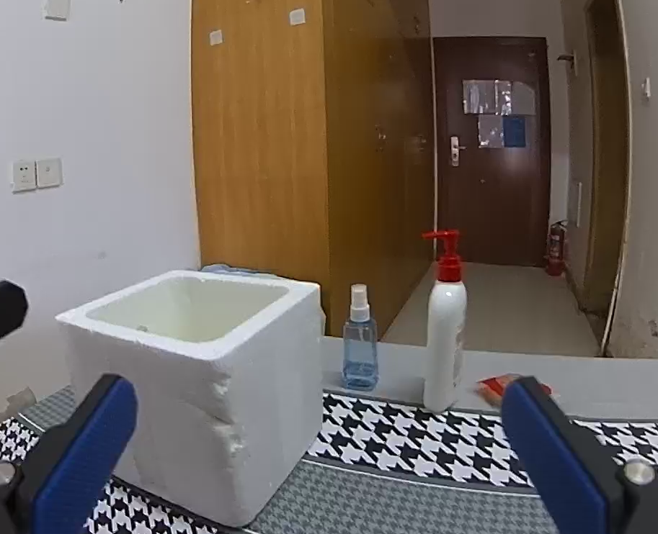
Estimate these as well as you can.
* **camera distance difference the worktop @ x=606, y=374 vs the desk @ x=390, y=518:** 178 mm.
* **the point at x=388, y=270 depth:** 2477 mm.
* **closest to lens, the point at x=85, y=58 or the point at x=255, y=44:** The point at x=85, y=58.
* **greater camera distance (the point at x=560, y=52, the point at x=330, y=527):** The point at x=560, y=52.
